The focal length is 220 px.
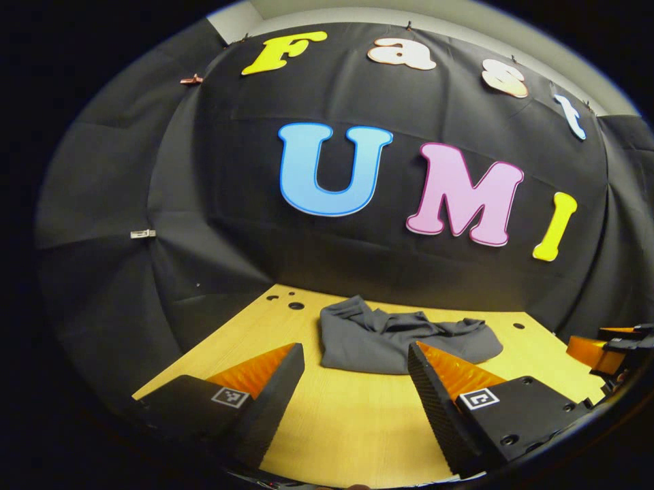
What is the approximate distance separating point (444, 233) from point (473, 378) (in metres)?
0.587

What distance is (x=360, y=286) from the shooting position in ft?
2.436

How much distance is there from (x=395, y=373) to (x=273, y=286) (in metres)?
0.606

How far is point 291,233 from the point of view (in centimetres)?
70.6

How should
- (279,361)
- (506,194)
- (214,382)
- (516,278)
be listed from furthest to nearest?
(516,278) → (506,194) → (279,361) → (214,382)

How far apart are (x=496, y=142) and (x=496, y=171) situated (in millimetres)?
109

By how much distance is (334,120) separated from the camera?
0.545 meters

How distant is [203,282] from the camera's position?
768 millimetres

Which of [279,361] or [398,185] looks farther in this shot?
[398,185]

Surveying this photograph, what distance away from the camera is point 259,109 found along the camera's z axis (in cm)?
57.4

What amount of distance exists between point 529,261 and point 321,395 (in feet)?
2.619

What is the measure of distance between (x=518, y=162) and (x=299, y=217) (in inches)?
29.07

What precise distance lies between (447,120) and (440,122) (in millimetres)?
27

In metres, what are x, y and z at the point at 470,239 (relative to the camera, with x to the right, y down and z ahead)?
(0.433, -0.023, 0.560)

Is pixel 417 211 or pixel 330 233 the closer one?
pixel 417 211

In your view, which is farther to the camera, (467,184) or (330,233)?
(330,233)

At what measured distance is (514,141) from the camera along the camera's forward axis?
0.410m

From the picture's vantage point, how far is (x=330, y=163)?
587 mm

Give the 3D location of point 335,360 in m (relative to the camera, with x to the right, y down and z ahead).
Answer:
(0.011, 0.295, 0.429)

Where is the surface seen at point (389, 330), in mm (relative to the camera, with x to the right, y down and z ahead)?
(175, 283, 570)

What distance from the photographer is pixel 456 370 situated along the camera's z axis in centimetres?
8.8

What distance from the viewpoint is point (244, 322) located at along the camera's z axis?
0.581 meters

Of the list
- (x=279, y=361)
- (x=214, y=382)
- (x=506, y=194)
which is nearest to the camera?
(x=214, y=382)
